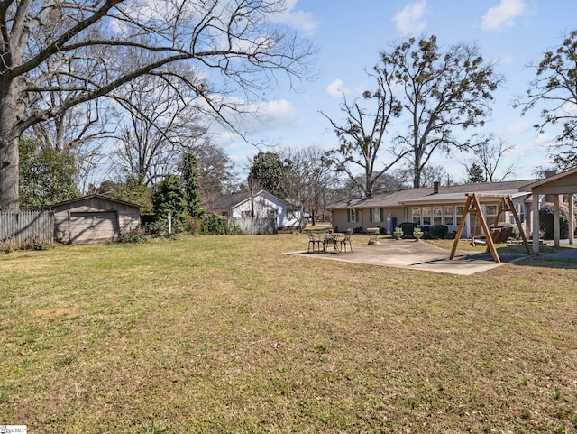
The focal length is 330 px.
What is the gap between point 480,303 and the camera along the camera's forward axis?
6000 mm

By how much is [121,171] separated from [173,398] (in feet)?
108

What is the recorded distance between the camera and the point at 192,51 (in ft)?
33.8

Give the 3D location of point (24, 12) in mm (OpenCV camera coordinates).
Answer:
(-9538, -7402, 12016)

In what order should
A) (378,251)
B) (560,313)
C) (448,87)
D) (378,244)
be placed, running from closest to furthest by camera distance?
(560,313), (378,251), (378,244), (448,87)

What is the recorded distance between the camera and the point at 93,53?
12539 mm

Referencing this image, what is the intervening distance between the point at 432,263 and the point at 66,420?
999 cm

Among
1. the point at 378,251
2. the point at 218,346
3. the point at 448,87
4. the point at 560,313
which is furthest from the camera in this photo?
the point at 448,87

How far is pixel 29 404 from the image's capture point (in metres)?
3.02

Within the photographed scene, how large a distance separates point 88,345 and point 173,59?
934 cm

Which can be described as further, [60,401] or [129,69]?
[129,69]

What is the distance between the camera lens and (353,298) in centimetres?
653

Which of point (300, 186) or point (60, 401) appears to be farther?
point (300, 186)

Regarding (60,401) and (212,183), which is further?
(212,183)

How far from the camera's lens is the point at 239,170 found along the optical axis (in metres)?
42.0

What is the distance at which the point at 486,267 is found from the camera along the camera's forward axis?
31.7 feet

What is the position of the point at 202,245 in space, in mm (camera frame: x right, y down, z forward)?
(-4507, 1510, 17391)

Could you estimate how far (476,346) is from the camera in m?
4.14

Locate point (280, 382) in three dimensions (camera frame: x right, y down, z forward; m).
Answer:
(-0.08, 1.68, 3.38)

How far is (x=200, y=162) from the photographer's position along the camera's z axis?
36.1 meters

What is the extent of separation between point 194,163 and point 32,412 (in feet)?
83.7

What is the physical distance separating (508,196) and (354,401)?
40.2 feet

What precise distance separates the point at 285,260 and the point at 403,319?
681 centimetres
